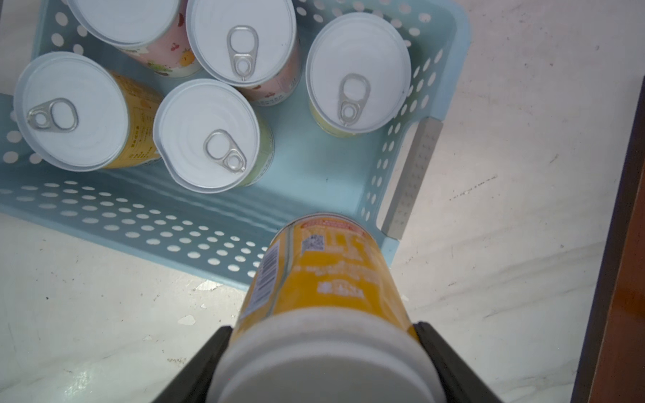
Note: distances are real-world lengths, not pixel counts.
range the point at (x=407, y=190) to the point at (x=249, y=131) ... 118 mm
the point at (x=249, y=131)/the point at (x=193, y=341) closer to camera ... The point at (x=249, y=131)
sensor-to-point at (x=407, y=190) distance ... 164 mm
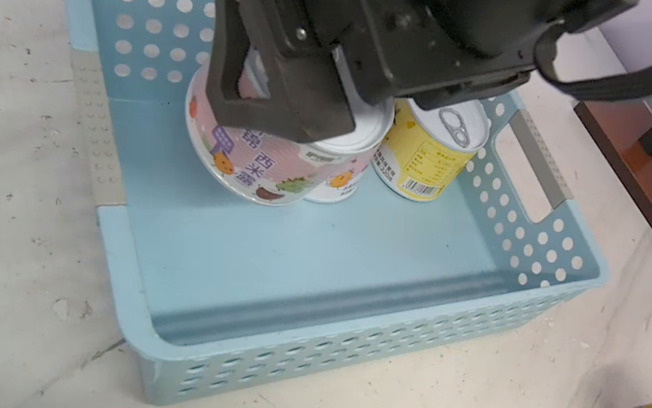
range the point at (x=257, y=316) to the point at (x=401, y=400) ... 101 mm
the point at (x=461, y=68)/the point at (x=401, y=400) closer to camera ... The point at (x=461, y=68)
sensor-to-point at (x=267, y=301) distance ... 310 mm
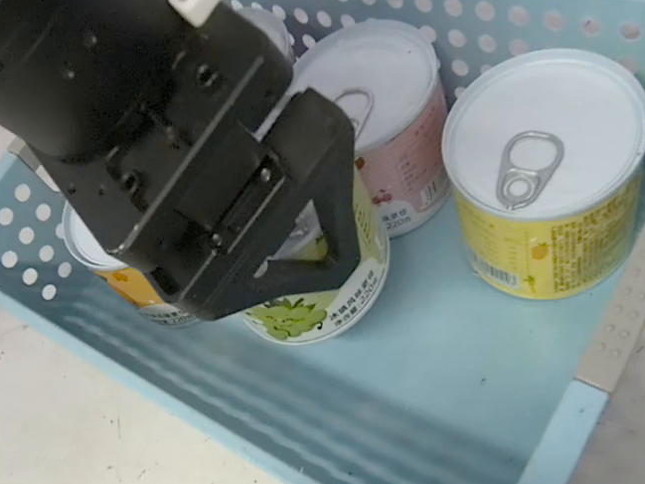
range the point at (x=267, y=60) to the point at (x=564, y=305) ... 186 mm
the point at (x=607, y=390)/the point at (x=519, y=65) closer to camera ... The point at (x=607, y=390)
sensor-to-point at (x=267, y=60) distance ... 173 mm
